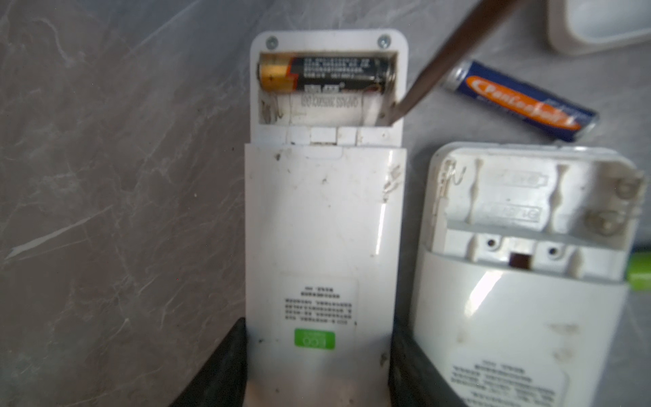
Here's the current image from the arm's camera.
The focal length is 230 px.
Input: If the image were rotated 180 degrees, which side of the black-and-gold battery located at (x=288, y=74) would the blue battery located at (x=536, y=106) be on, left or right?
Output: left
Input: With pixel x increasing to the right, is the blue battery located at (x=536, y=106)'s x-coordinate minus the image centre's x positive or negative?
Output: positive
